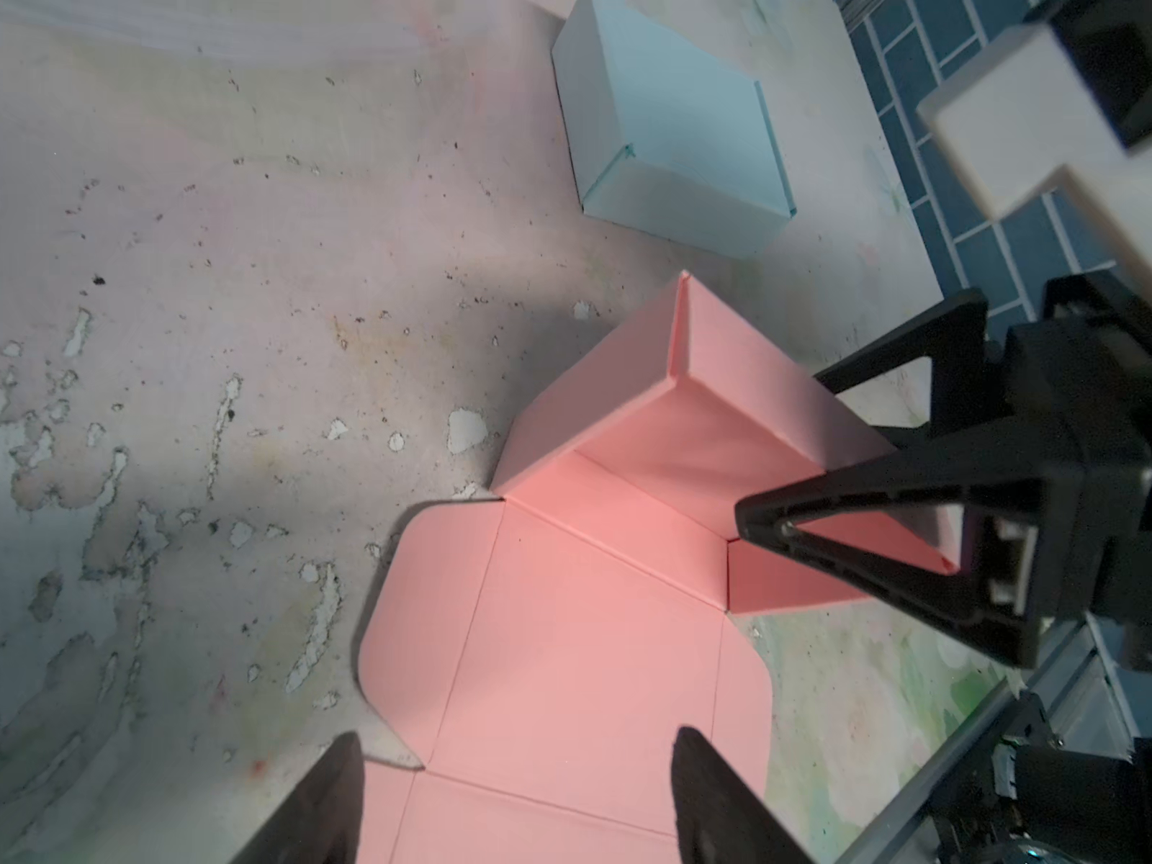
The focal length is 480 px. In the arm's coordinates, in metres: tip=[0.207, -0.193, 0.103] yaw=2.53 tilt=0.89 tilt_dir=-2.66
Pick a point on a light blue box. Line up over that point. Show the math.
Light blue box: at (669, 130)
Spot straight below the gripper: (376, 697)
Gap right in the picture ~ 0.131 m
Gap up in the picture ~ 0.273 m
Picture right, in the arm's axes = (cos(yaw), sin(yaw)) = (cos(2.53), sin(2.53)) = (-0.819, 0.574)
Picture up, in the arm's axes = (-sin(yaw), cos(yaw)) = (-0.574, -0.819)
Move = gap right * picture right + gap up * picture up = 0.131 * (-0.819, 0.574) + 0.273 * (-0.574, -0.819) = (-0.264, -0.148) m
Target = tip + move = (0.207, -0.193) + (-0.264, -0.148) = (-0.057, -0.341) m
Distance to move = sqrt((-0.264)**2 + (-0.148)**2) = 0.303 m
Lined up already (within 0.02 m)? 0.303 >= 0.02, so no
